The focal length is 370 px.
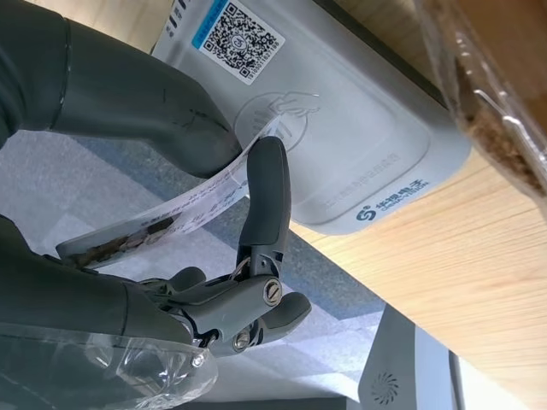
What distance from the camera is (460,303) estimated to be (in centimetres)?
27.4

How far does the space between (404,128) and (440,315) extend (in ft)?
0.671

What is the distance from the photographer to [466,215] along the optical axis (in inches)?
8.18

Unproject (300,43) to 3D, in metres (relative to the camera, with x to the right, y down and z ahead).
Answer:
(0.009, -0.053, 0.123)

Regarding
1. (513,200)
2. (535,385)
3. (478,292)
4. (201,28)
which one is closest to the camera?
(201,28)

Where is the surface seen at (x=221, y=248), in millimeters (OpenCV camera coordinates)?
(-258, 213, 1794)

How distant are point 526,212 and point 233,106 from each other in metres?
0.162

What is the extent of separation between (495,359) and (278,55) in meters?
0.333

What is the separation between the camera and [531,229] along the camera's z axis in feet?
0.685

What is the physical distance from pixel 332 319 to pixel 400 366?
0.995 metres

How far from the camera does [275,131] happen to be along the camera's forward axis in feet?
0.488

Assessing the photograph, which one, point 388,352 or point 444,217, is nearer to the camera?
point 444,217

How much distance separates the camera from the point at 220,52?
130 millimetres

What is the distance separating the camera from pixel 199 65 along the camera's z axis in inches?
5.31

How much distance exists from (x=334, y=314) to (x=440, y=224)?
2.010 meters

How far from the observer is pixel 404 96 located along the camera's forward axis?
0.134 metres

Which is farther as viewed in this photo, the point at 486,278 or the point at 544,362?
the point at 544,362

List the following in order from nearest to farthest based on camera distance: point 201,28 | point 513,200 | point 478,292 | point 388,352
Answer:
point 201,28, point 513,200, point 478,292, point 388,352

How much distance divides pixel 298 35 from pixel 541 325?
0.281 metres

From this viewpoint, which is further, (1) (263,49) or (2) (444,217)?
(2) (444,217)

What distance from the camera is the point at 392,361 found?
1216 millimetres

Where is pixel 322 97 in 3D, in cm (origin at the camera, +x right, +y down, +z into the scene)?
(1.7, -3.9, 13.6)

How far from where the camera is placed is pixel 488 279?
0.247 metres
